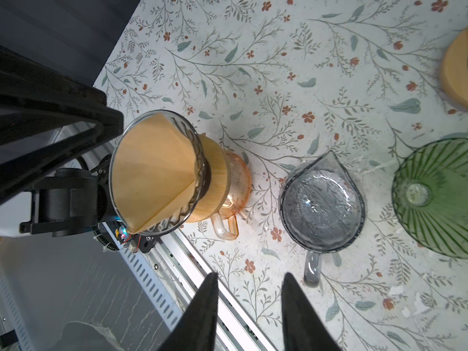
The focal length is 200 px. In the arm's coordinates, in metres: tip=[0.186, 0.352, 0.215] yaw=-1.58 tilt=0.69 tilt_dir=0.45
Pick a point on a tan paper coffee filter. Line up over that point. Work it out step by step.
Tan paper coffee filter: at (152, 170)
Where the gripper would land: (296, 228)
Gap right in the picture ≈ -0.139 m
Gap up in the picture ≈ 0.069 m
Picture right, in the arm's axes = (cos(yaw), sin(yaw)) = (cos(-1.58), sin(-1.58)) = (-0.009, -1.000)
Picture up, in the arm's axes = (-sin(yaw), cos(yaw)) = (1.000, -0.009)
Move = gap right × picture right + gap up × picture up = -0.139 × (-0.009, -1.000) + 0.069 × (1.000, -0.009) = (0.070, 0.138) m
Goal = tip + move = (0.186, 0.352) + (0.070, 0.138) = (0.256, 0.490) m
Length of the move = √(0.070² + 0.138²) = 0.155 m
Lined up before the move (within 0.02 m)? 0.155 ≥ 0.02, so no
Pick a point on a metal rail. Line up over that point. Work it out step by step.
Metal rail: at (192, 258)
Where the gripper would land: (296, 228)
Gap right in the picture ≈ -0.178 m
Gap up in the picture ≈ -0.056 m
Picture right, in the arm's axes = (cos(yaw), sin(yaw)) = (cos(-1.58), sin(-1.58)) = (-0.009, -1.000)
Picture up, in the arm's axes = (-sin(yaw), cos(yaw)) = (1.000, -0.009)
Move = gap right × picture right + gap up × picture up = -0.178 × (-0.009, -1.000) + (-0.056) × (1.000, -0.009) = (-0.054, 0.179) m
Goal = tip + move = (0.186, 0.352) + (-0.054, 0.179) = (0.132, 0.531) m
Length of the move = √((-0.054)² + 0.179²) = 0.187 m
Lined up before the move (within 0.02 m)? 0.187 ≥ 0.02, so no
